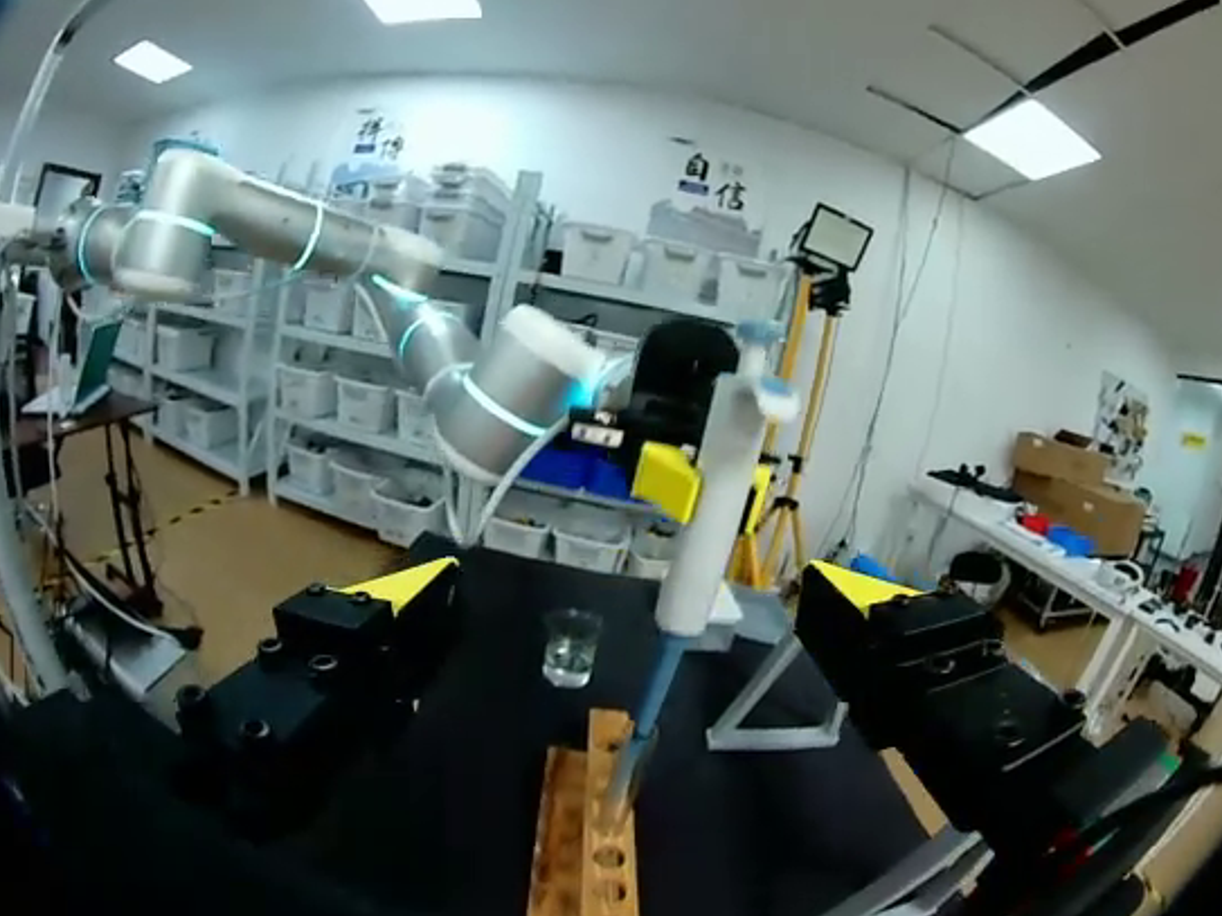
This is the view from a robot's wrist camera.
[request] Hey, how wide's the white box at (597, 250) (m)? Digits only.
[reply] 0.26
